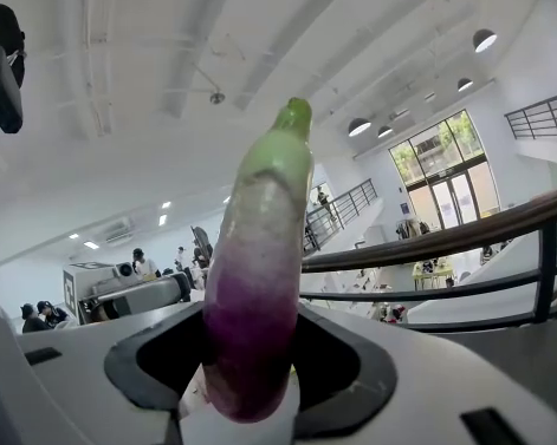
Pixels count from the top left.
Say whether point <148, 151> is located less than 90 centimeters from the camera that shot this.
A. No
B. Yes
A
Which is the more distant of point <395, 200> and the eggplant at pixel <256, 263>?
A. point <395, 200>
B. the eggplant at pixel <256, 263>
A
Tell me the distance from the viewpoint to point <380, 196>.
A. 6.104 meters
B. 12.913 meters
A
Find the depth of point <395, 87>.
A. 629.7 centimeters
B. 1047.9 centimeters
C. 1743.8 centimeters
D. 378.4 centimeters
D
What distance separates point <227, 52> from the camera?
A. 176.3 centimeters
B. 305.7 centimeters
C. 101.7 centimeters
A
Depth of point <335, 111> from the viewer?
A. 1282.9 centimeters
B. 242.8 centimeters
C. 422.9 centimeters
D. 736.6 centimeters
C
